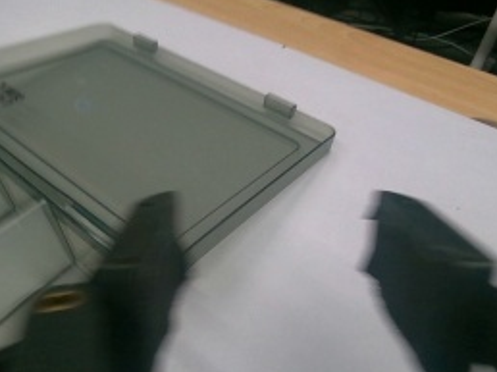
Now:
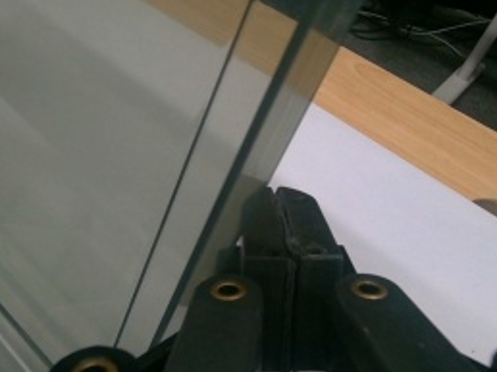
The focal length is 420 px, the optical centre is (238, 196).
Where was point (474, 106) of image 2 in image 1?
hidden
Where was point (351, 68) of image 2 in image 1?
[345, 36]
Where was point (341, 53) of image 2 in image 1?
[337, 26]
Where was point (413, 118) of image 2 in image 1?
[403, 67]
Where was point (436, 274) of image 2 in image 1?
[425, 161]
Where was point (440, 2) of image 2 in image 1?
[441, 8]
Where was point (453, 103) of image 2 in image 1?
hidden
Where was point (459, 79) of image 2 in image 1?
hidden
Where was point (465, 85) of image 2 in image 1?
hidden
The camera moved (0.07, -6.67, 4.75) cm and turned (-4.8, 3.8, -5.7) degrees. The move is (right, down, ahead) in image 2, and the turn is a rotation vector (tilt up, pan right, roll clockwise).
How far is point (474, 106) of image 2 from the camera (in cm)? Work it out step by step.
In image 1: hidden, so can't triangulate
Estimated depth: about 142.3 cm
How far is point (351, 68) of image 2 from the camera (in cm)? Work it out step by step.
In image 1: (345, 36)
Lens distortion: small
With the camera's turn undone = (345, 36) rotated by (4.8, -3.8, 5.7) degrees = (336, 8)
Shift in y = 8 - 68 = -60 px
Pixels from centre = 8 - 196 = -188 px
Depth = (focal length * move down - pixels from centre * move ahead) / shift = (420 * (-6.67) - (-188) * 4.75) / (-60) = (-2801.4 - (-893)) / (-60) = -1908.4 / (-60) = 31.8 cm
